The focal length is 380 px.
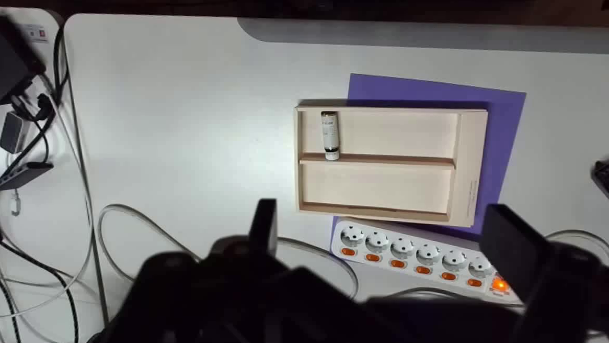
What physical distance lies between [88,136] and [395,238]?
0.583 meters

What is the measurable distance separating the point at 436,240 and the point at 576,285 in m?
0.547

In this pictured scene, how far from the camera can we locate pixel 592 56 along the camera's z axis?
52.9 cm

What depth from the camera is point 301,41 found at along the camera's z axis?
59.4 centimetres

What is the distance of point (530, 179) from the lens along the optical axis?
0.594m

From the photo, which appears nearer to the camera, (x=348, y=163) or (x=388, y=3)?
(x=348, y=163)

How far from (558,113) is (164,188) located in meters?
0.664

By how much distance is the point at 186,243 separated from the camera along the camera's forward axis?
0.751m

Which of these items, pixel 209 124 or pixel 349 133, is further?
pixel 209 124

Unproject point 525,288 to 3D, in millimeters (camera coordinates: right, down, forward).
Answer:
(76, 40, 130)

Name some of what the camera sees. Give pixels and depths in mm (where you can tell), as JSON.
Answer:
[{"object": "wooden tray", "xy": [376, 160], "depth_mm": 621}, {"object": "larger orange switch", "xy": [499, 285]}, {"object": "purple mat", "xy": [504, 134], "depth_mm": 581}, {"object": "small white bottle", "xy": [330, 135], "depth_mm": 611}]

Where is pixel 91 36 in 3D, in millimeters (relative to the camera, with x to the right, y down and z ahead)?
(-359, -228, 654)

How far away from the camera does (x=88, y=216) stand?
0.774 m

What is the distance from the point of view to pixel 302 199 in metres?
0.663

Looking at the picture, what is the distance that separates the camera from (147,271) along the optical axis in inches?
4.08

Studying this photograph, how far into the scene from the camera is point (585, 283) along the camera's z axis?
0.095m

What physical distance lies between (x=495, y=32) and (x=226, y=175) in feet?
1.582

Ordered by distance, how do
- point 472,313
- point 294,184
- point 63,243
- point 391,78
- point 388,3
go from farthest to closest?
point 388,3 > point 63,243 > point 294,184 > point 391,78 > point 472,313
